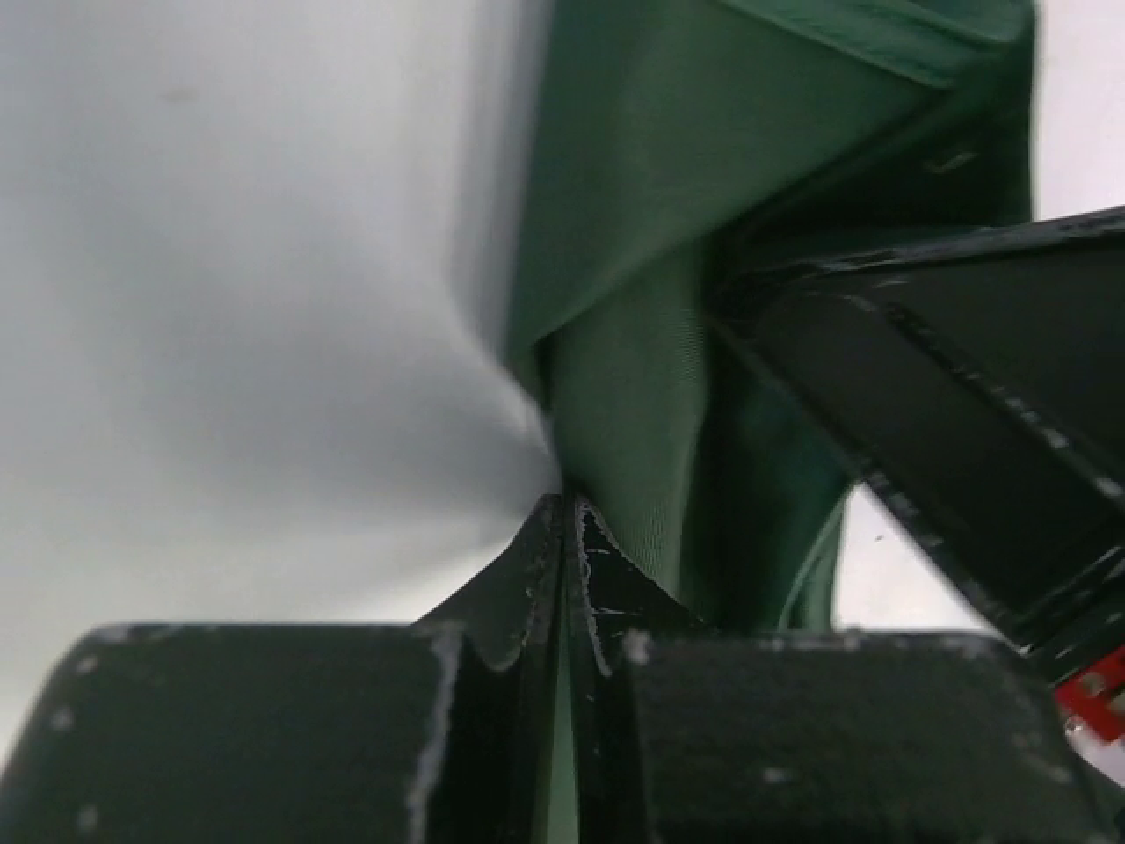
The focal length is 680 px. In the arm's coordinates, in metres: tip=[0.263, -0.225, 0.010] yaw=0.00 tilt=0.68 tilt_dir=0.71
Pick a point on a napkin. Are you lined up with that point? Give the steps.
Napkin: pixel (649, 231)
Where the gripper would land if it went straight down: (551, 504)
Offset right in the image ~ 0.015 m
Offset up in the image ~ 0.058 m
Image right, in the arm's axes = (cos(yaw), sin(yaw)) = (cos(0.00), sin(0.00)) = (1.000, 0.000)
Image up, in the arm's axes = (-sin(yaw), cos(yaw)) = (0.000, 1.000)
Move = offset right * image right + offset up * image up = 0.015 * (1.000, 0.000) + 0.058 * (0.000, 1.000) = (0.015, 0.058) m
Goal = tip + move = (0.263, -0.225) + (0.015, 0.058) = (0.278, -0.167) m
Length of the move = sqrt(0.015**2 + 0.058**2) = 0.060 m
Lined up (within 0.02 m)? 0.060 >= 0.02, so no
